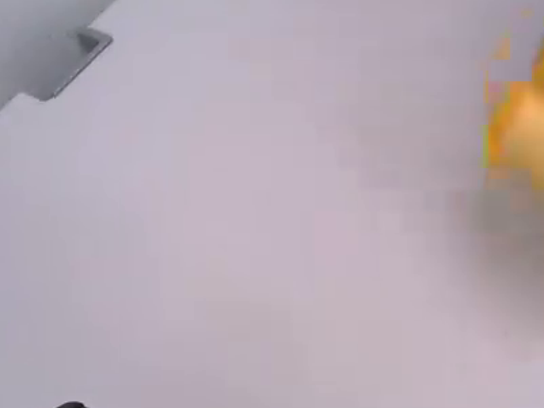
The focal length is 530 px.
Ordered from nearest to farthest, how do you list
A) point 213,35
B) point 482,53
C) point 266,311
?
point 266,311, point 482,53, point 213,35

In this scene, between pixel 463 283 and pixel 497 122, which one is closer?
pixel 497 122

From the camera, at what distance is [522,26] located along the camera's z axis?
0.298 m

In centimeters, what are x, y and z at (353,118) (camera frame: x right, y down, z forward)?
(4.6, -4.7, 29.5)

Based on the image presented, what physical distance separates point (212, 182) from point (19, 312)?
0.386 ft

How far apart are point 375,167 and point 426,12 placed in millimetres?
121

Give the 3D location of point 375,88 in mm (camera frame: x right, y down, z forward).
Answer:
(59, -66, 303)

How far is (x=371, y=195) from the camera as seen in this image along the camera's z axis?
0.264 metres

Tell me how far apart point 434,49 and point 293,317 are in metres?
0.180

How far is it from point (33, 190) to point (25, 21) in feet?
0.458

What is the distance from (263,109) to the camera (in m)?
0.318

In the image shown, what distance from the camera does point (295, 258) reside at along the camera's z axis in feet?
0.842

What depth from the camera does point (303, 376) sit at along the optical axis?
0.224 meters

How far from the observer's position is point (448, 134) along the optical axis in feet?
0.889

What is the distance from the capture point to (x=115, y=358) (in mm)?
255

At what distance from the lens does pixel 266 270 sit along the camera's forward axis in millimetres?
258

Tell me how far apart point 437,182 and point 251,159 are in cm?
10.3

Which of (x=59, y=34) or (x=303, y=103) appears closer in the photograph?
(x=303, y=103)

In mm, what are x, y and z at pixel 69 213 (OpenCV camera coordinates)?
(-112, 6, 315)

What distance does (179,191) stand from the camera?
0.301 m

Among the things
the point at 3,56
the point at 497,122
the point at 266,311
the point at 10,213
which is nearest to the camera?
the point at 497,122
